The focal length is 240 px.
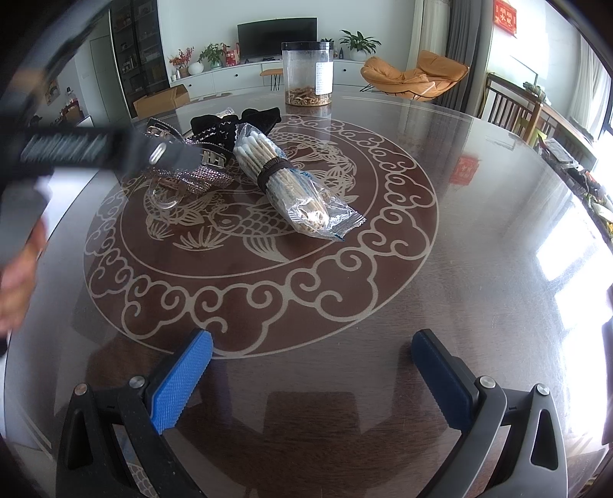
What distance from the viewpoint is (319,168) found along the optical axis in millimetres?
202

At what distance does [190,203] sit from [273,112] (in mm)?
122

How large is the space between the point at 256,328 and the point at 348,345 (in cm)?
4.7

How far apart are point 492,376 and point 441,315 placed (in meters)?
0.052

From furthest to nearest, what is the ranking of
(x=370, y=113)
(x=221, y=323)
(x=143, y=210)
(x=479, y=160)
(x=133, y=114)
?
(x=133, y=114) > (x=370, y=113) > (x=479, y=160) > (x=143, y=210) > (x=221, y=323)

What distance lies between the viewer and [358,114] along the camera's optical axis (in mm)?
304

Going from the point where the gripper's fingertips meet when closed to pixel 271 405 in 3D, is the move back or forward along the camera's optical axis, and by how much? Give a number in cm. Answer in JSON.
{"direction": "back", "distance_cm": 3.6}

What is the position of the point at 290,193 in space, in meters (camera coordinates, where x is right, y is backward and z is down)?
(-0.012, -0.137, -0.041)

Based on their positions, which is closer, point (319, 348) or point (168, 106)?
point (319, 348)

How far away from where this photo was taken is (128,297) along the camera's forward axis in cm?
12.4

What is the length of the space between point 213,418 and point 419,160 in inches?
11.10

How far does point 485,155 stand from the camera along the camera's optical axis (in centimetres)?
25.6

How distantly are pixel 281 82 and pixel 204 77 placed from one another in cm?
96.4

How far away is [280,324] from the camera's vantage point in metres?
0.118

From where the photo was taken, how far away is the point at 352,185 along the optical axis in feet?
0.614

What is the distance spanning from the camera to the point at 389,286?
0.130 m

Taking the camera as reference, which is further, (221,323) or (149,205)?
(149,205)

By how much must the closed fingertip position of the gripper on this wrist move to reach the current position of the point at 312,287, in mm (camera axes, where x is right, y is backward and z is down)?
(0, -1, -23)

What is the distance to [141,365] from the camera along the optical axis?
0.099 m

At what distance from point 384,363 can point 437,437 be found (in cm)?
5.1

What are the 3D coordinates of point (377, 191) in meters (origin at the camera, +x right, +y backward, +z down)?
(0.055, -0.182, -0.058)

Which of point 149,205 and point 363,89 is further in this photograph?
point 363,89

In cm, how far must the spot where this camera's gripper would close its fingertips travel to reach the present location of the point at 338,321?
1.8

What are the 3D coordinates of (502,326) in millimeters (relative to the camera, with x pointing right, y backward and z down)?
(124, -110, 41)

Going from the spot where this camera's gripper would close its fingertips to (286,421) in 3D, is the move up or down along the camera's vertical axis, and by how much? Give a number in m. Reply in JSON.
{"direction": "down", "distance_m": 0.035}

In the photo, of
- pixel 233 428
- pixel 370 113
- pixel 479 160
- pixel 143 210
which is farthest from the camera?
pixel 370 113

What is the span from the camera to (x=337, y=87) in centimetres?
209.0
